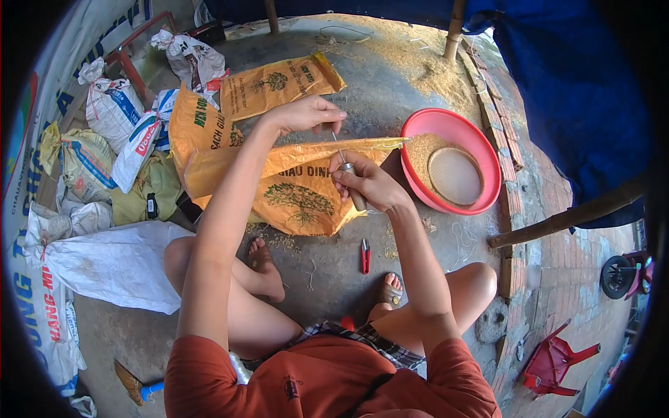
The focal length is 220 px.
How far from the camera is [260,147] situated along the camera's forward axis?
0.902 ft

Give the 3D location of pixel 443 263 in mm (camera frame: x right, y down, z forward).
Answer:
(420, 209, 718)

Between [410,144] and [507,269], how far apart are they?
681 mm

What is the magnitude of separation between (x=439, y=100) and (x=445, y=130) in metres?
0.294

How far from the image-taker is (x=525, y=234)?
1.639 feet

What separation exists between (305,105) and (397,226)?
22.7 cm

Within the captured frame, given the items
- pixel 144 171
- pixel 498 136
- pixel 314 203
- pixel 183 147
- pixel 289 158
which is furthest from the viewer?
pixel 498 136

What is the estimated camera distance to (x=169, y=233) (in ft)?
2.035

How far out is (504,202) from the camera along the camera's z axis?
73.9cm

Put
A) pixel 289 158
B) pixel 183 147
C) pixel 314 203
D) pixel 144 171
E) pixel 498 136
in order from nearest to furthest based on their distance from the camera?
1. pixel 289 158
2. pixel 183 147
3. pixel 314 203
4. pixel 144 171
5. pixel 498 136

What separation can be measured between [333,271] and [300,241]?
15.3cm

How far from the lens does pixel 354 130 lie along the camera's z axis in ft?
2.862

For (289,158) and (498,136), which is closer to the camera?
(289,158)

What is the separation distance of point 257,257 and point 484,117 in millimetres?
1329

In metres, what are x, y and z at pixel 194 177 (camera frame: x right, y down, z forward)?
(-0.255, -0.057, 0.332)

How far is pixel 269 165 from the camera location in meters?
0.328

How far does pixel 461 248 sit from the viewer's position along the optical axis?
733mm

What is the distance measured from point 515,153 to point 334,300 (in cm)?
116.9

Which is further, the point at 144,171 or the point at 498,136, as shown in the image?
the point at 498,136

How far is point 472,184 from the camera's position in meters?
0.790

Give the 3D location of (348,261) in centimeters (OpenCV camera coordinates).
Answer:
(5.5, 18.1, 71.5)

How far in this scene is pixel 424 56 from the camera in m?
1.138

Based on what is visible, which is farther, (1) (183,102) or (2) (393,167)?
(2) (393,167)
